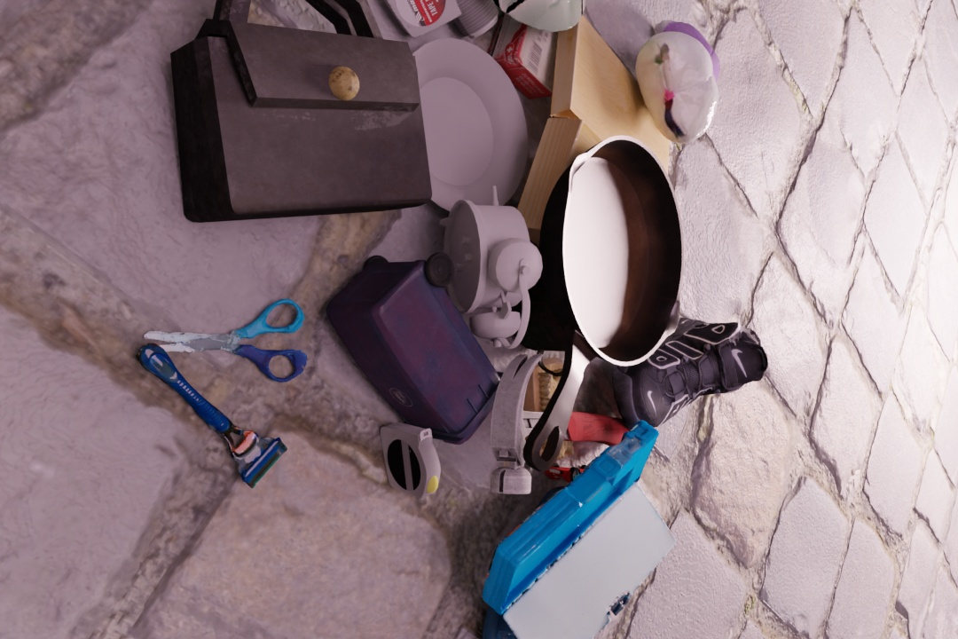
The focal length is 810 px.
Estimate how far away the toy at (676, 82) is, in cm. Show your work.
Edge pixels: (676, 21), (677, 143)
Actual size across the view ≈ 14.9 cm
Size in pixels = sqrt((677 - 676)^2 + (143 - 21)^2) = 122 px
Depth = focal length * actual size / size in pixels = 810 * 14.9 / 122 = 98.9 cm
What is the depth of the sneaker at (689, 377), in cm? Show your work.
Edge pixels: (615, 402), (758, 337)
Actual size across the view ≈ 18.9 cm
Size in pixels = sqrt((758 - 615)^2 + (402 - 337)^2) = 157 px
Depth = focal length * actual size / size in pixels = 810 * 18.9 / 157 = 97.5 cm
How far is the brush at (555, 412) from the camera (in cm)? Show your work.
Edge pixels: (577, 348), (535, 470)
Actual size across the view ≈ 14.2 cm
Size in pixels = sqrt((577 - 535)^2 + (470 - 348)^2) = 129 px
Depth = focal length * actual size / size in pixels = 810 * 14.2 / 129 = 89.2 cm
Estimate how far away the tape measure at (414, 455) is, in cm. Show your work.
Edge pixels: (410, 425), (410, 493)
Actual size across the view ≈ 6.2 cm
Size in pixels = 493 - 425 = 68 px
Depth = focal length * actual size / size in pixels = 810 * 6.2 / 68 = 73.9 cm
